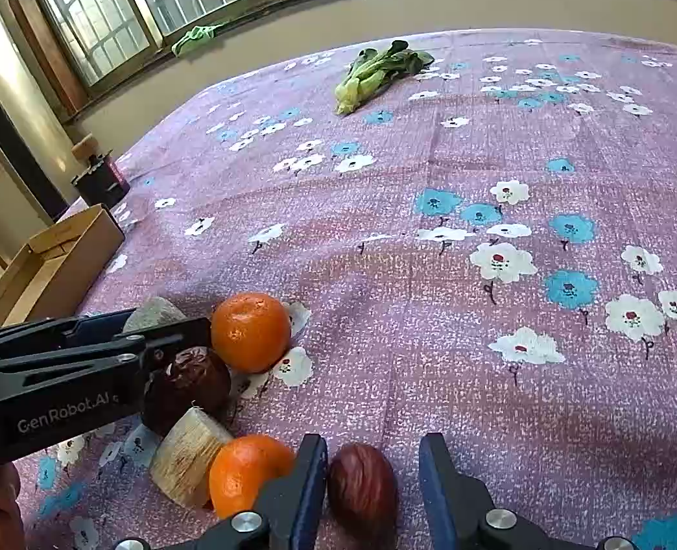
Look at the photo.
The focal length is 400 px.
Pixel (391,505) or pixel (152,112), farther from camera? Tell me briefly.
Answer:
Pixel (152,112) is the more distant one.
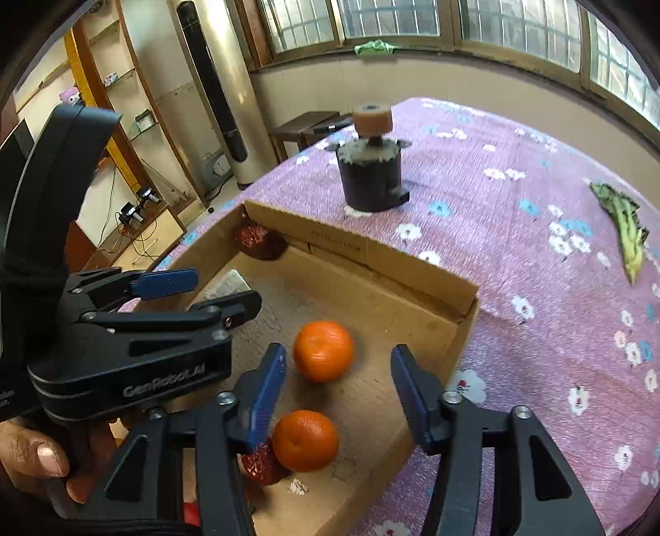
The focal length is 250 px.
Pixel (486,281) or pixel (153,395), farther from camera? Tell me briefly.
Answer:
Pixel (486,281) is the more distant one.
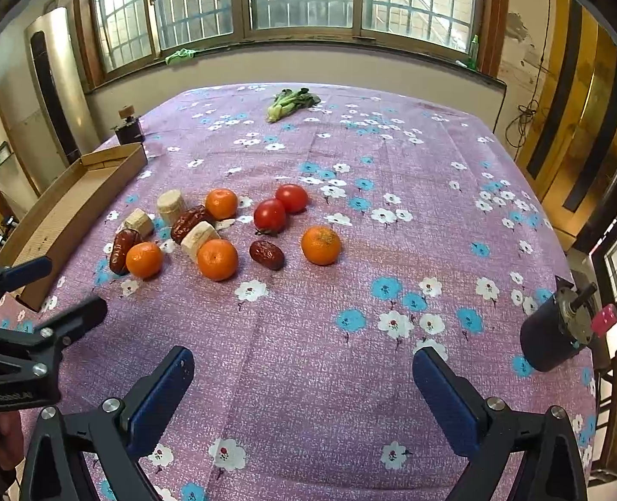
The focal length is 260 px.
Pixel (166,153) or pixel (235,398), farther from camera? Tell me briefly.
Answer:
Pixel (166,153) is the more distant one.
